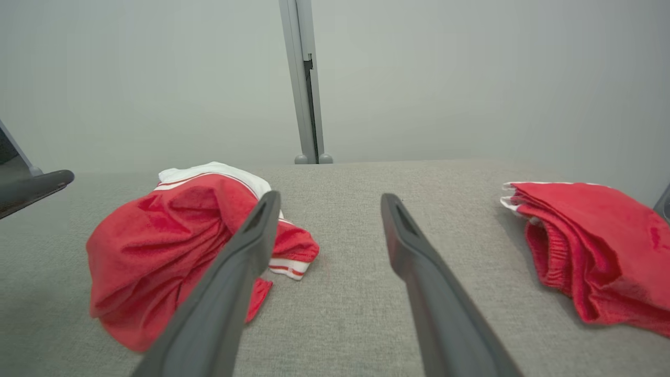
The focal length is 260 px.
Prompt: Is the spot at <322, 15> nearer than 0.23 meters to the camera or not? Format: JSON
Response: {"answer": false}

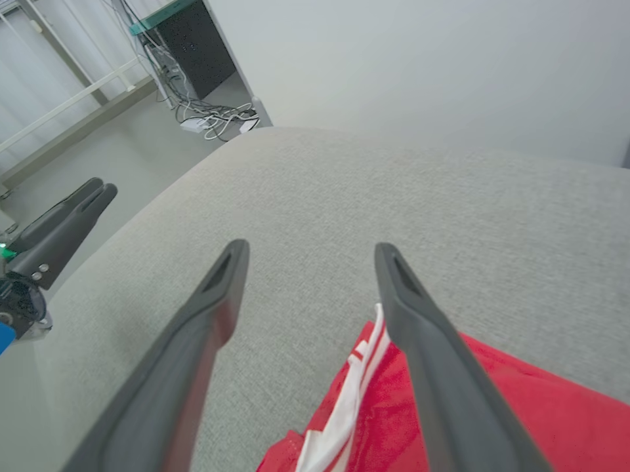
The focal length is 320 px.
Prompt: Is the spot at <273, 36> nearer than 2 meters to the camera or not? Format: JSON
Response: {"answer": true}

